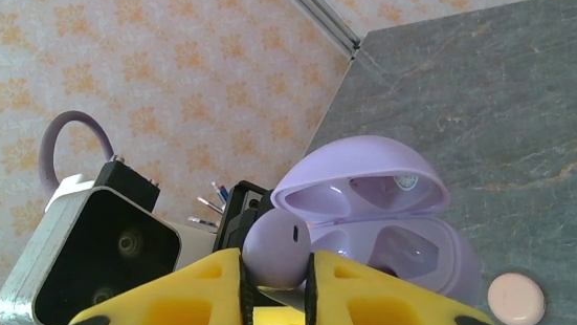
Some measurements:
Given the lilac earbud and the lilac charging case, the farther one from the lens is the lilac charging case.
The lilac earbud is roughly 0.014 m across.
